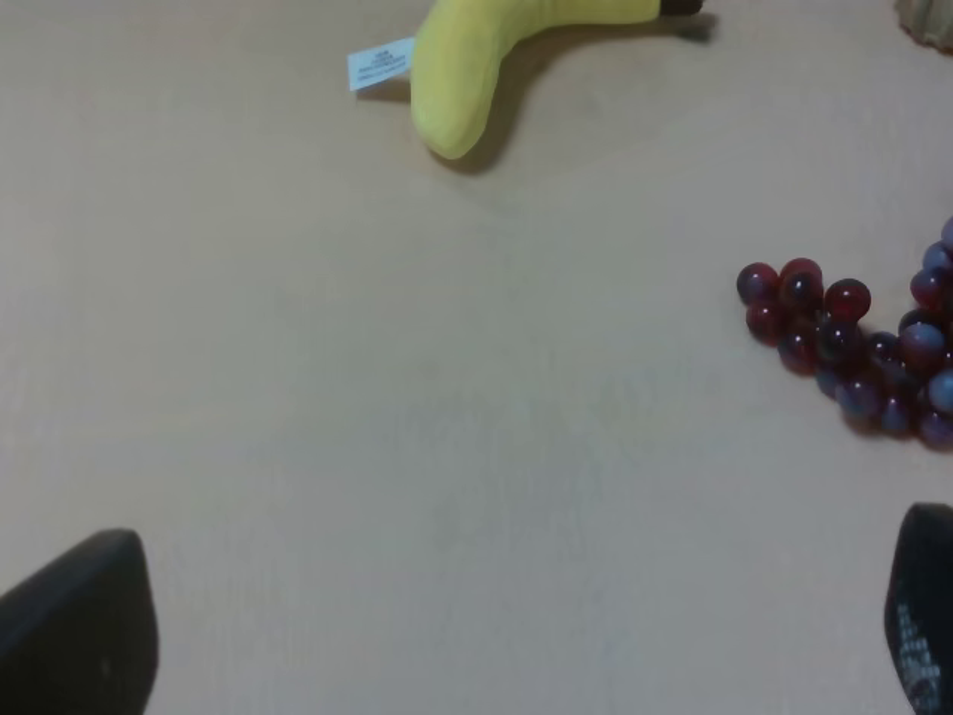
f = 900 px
1. Distance from the end of the fingers to the small white tag seen at x=380, y=64, please.
0.405 m
